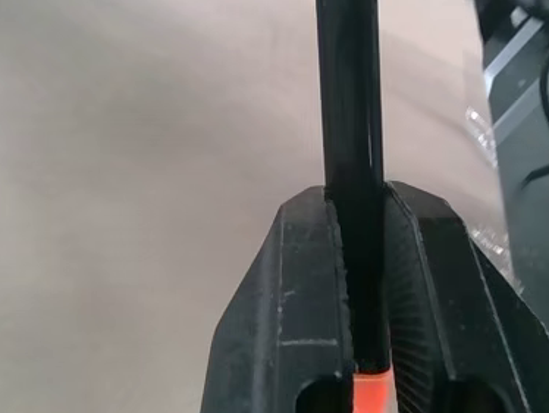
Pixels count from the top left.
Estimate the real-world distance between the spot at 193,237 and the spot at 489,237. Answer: around 0.157 meters
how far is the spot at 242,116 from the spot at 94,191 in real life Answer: around 0.087 meters
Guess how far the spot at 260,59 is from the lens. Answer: around 0.312 meters
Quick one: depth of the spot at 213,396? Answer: around 0.062 meters
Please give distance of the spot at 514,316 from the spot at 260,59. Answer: around 0.267 meters
